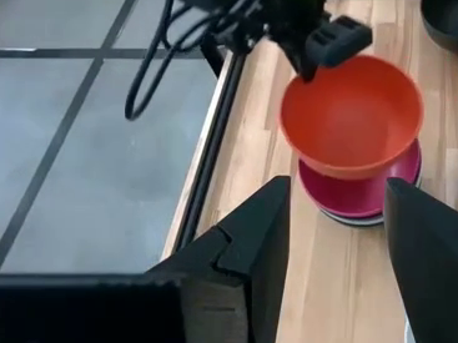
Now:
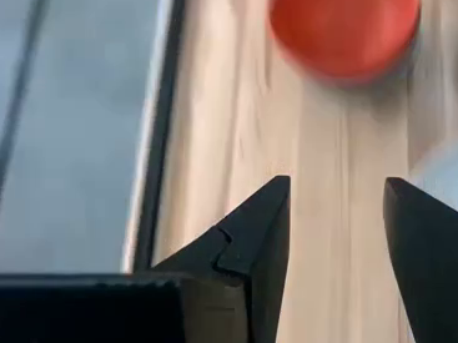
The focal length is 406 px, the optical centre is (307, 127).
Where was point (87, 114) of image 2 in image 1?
[103, 199]
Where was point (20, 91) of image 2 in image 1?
[45, 169]
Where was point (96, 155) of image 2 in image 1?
[102, 241]
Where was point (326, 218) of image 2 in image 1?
[329, 335]
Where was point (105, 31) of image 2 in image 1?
[137, 124]
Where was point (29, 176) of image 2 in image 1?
[31, 254]
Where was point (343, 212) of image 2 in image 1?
[346, 331]
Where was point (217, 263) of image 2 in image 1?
on the gripper
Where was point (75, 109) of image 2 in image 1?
[92, 193]
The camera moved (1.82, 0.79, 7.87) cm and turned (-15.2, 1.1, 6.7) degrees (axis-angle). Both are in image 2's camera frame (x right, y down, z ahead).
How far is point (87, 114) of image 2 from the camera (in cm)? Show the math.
In image 1: (103, 199)
Lens distortion: small
Corrected for the turn = (103, 199) rotated by (15.2, -1.1, -6.7) degrees = (101, 114)
Disparity in x = 101 - 87 = 14 px
Pixels from centre = 101 - 307 = -206 px
Depth = (focal length × move right - pixels from centre × move ahead) / disparity = (406 × 1.82 - (-206) × 7.87) / 14 = (738.92 - (-1621.22)) / 14 = 2360.14 / 14 = 168.6 cm
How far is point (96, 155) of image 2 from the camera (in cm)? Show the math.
In image 1: (102, 241)
Lens distortion: small
Corrected for the turn = (102, 241) rotated by (15.2, -1.1, -6.7) degrees = (110, 154)
Disparity in x = 110 - 96 = 14 px
Pixels from centre = 110 - 307 = -197 px
Depth = (focal length × move right - pixels from centre × move ahead) / disparity = (406 × 1.82 - (-197) × 7.87) / 14 = (738.92 - (-1550.39)) / 14 = 2289.31 / 14 = 163.5 cm
